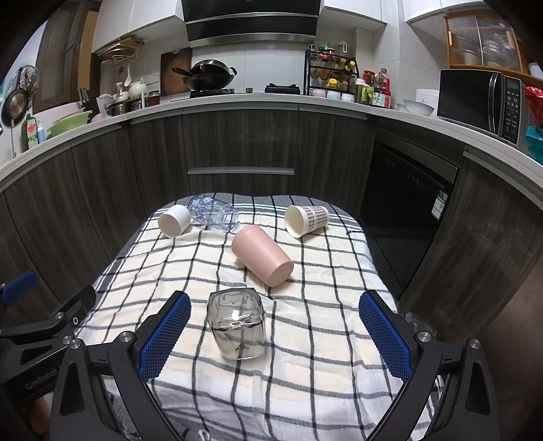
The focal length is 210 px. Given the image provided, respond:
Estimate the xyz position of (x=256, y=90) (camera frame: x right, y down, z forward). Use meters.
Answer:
(-0.134, -1.040, 1.269)

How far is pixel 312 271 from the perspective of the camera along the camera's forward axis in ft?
1.299

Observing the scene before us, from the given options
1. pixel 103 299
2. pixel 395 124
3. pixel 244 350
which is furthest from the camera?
pixel 395 124

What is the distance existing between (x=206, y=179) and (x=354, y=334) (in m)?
1.063

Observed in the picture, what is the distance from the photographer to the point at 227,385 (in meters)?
0.212

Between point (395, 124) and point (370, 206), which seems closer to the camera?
point (395, 124)

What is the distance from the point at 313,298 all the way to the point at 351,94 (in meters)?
1.289

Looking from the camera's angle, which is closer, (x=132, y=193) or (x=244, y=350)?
(x=244, y=350)

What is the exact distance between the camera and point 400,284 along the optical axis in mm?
703

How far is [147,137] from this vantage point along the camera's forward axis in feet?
3.059

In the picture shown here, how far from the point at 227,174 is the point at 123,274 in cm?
83.3

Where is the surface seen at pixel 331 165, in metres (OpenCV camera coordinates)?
(0.299, -0.358, 1.039)

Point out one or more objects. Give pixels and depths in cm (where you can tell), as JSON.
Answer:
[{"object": "checked cloth", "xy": [305, 339], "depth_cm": 27.6}, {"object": "plaid paper cup", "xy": [306, 219], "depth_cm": 45.0}, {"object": "clear square glass cup", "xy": [237, 326]}, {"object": "clear printed bottle", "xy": [214, 213]}, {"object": "white cup", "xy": [174, 221], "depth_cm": 43.5}, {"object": "pink cup", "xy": [263, 255], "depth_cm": 35.0}]

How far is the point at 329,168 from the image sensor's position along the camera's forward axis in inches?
41.43

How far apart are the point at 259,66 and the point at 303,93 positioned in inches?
15.77

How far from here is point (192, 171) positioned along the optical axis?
1066 mm

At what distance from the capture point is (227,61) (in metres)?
1.123

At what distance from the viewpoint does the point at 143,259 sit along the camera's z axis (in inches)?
15.68
